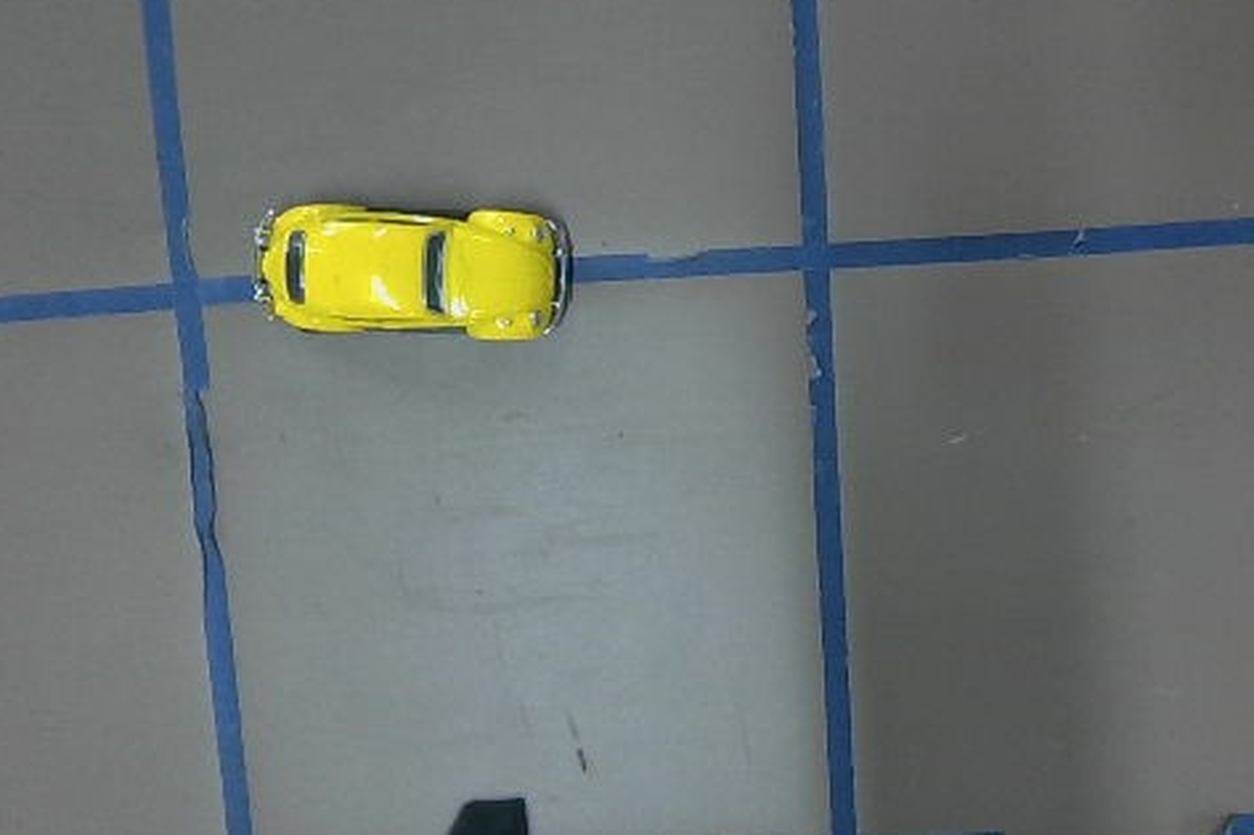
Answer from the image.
Whats the length of the car
Tell me briefly.
close to 11.2cm
width of the car? Tell me briefly.
Something like 4.1cm.
Quick one: depth of the car? Tell me briefly.
Roughly 43.8cm.
